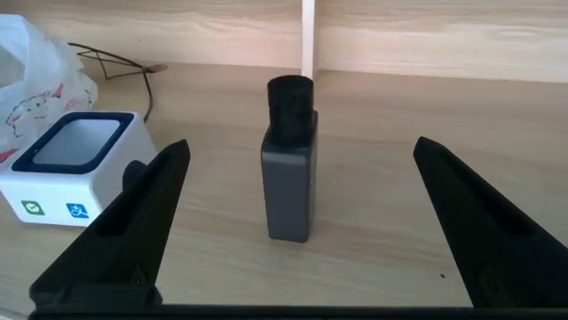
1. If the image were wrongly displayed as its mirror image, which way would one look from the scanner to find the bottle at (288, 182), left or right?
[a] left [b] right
[a]
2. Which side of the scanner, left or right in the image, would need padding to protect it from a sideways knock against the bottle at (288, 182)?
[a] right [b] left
[a]
